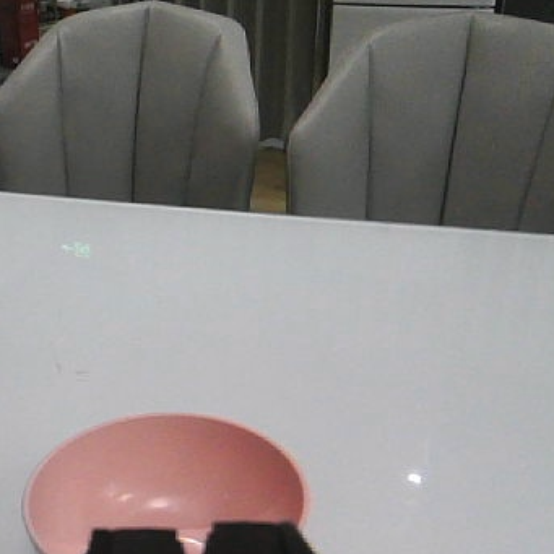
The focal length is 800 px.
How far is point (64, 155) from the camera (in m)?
1.44
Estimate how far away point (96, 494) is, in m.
0.42
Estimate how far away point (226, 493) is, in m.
0.43
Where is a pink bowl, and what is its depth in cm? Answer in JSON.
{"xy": [177, 471], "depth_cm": 43.6}
